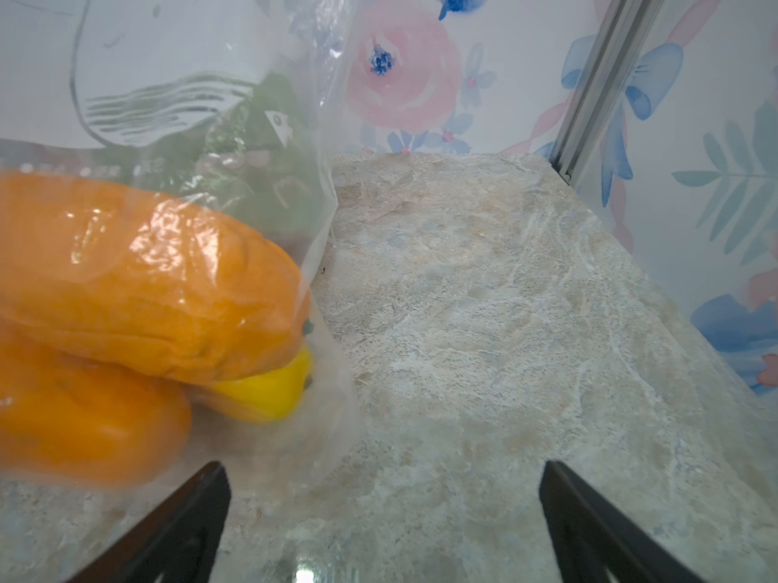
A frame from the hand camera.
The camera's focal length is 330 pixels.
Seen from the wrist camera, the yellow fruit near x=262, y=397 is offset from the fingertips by 6cm to the left.
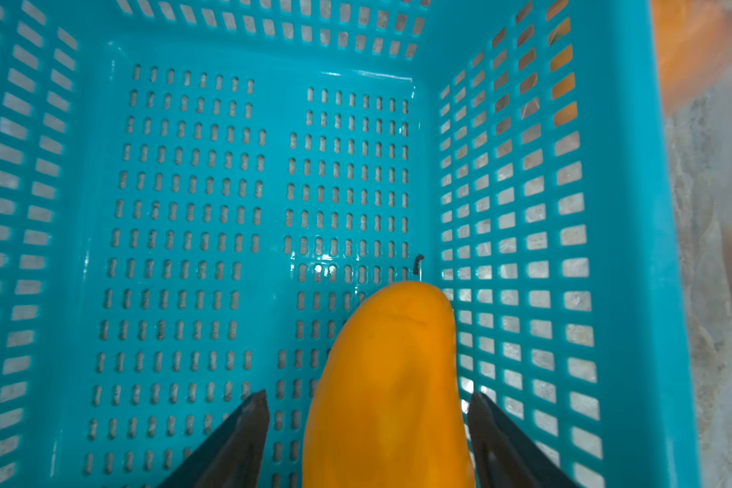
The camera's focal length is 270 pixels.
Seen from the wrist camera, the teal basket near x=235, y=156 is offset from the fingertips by 8cm to the left.
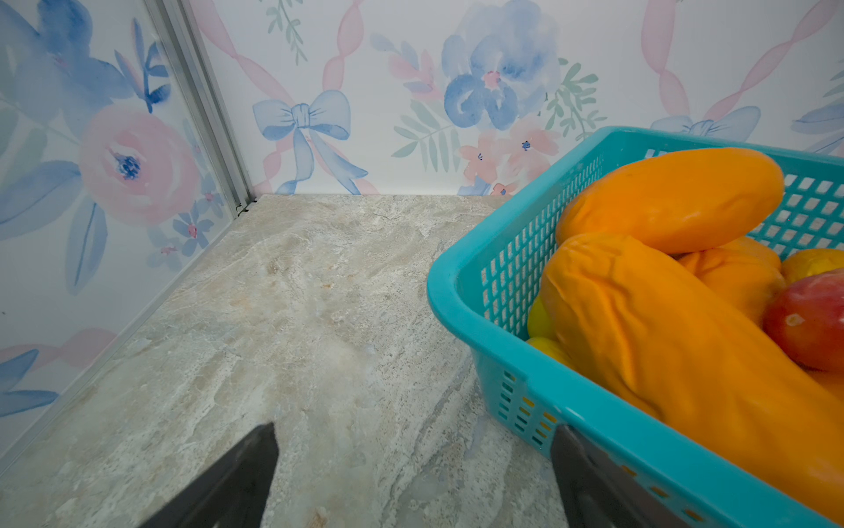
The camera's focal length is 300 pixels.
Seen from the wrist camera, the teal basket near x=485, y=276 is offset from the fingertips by 4cm to the right.
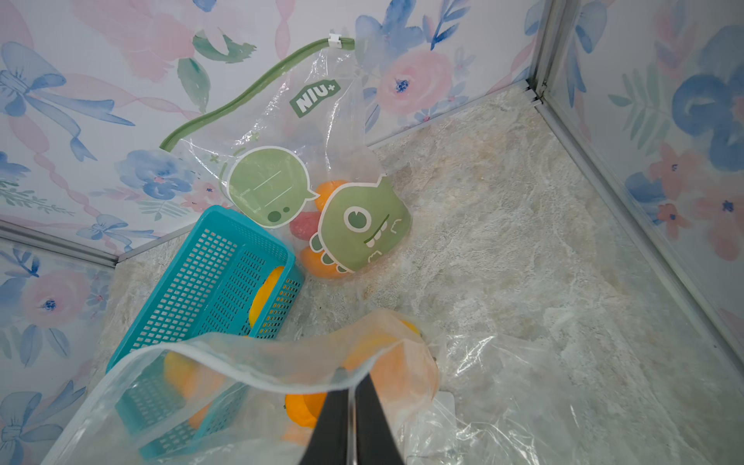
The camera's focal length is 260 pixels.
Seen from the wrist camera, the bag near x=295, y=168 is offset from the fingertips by 9cm to the left.
